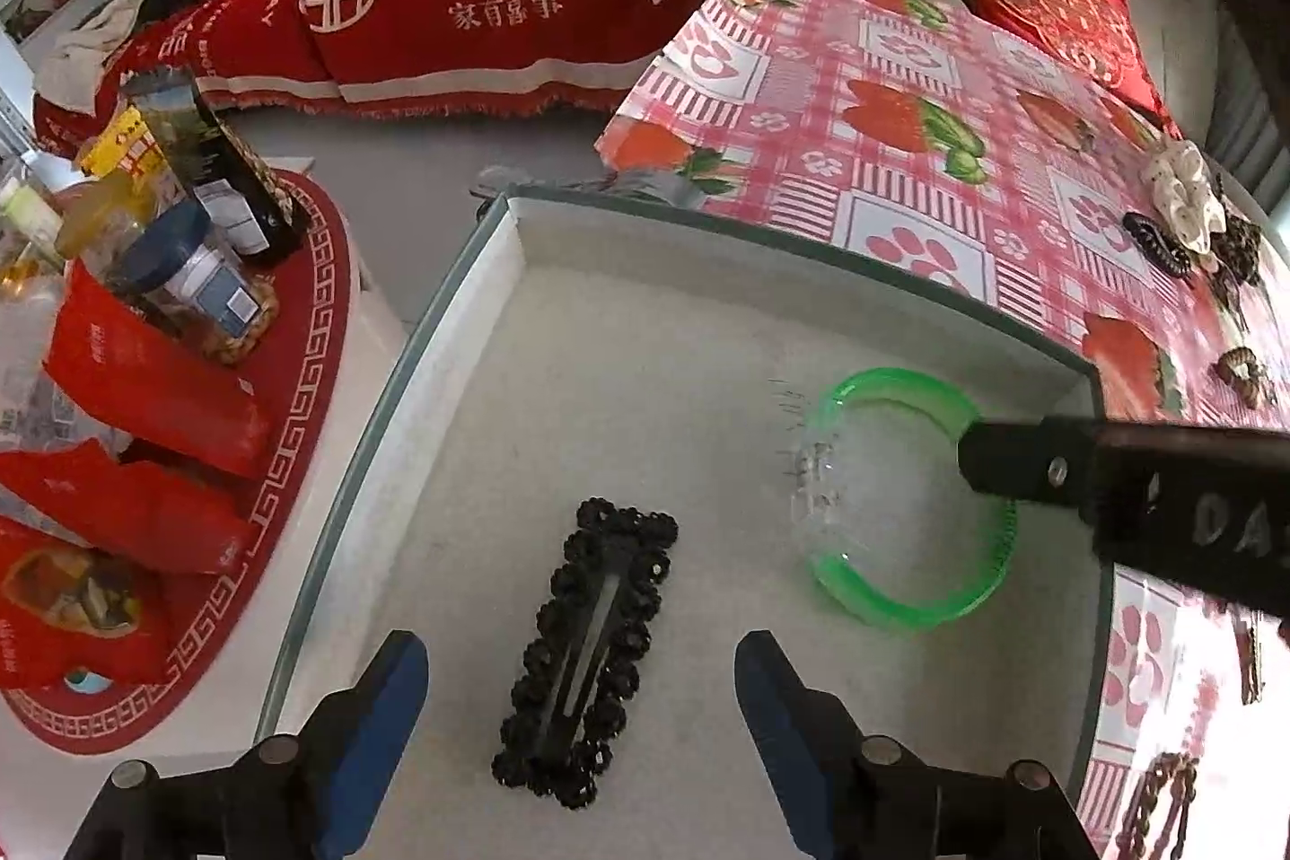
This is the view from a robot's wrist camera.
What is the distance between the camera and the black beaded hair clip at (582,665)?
5.2in
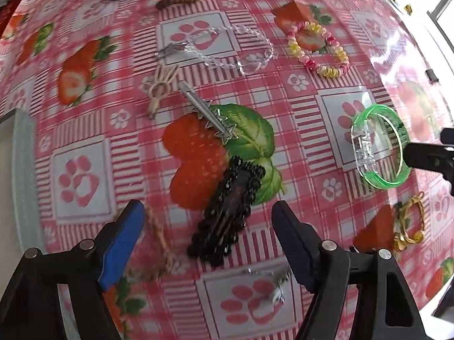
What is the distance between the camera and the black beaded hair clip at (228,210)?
5.3in
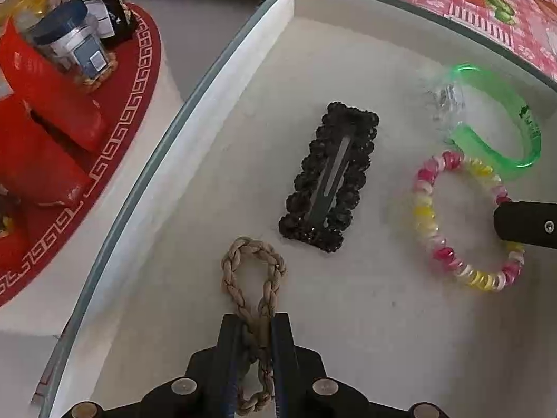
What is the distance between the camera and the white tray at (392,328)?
4.9in
